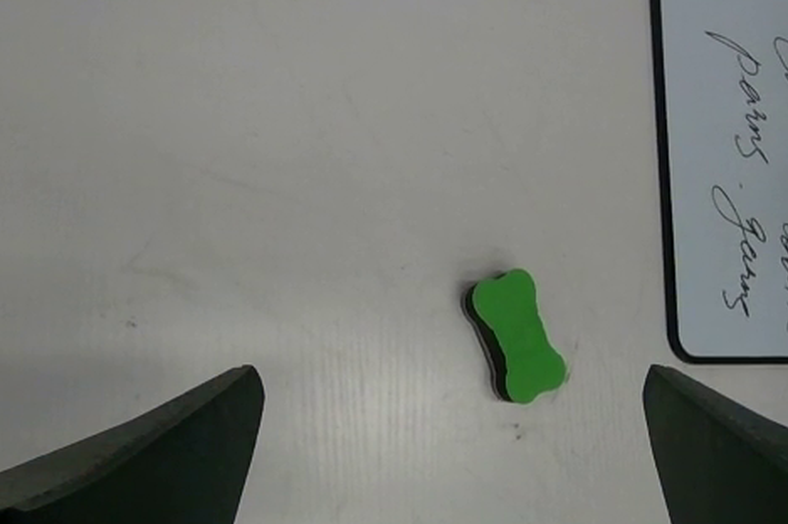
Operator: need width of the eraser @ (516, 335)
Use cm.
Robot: 3.7 centimetres
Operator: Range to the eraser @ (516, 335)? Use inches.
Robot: 14.4 inches
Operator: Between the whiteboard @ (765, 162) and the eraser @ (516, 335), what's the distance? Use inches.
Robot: 10.0 inches
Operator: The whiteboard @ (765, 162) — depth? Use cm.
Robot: 48.0 centimetres
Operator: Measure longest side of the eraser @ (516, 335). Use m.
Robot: 0.070 metres
